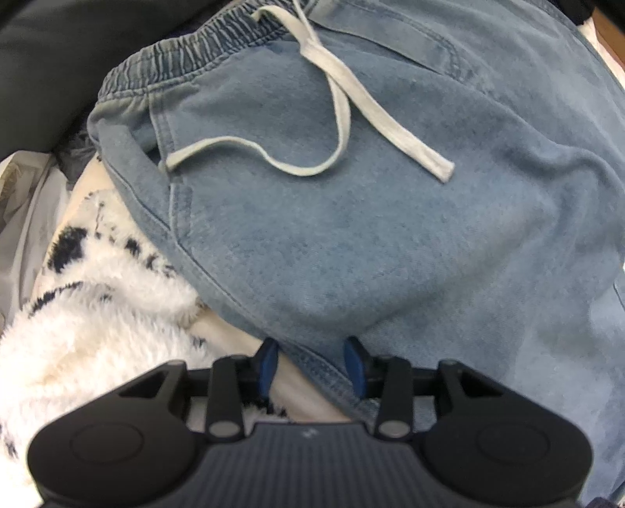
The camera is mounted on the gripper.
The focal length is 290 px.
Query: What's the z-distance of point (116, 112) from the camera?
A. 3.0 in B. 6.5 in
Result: B
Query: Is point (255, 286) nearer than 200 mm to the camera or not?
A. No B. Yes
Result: B
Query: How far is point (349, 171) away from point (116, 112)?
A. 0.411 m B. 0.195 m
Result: B
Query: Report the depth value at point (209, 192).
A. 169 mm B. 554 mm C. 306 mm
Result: A
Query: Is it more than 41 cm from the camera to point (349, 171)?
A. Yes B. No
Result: B
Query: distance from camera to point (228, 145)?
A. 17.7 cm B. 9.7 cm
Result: A
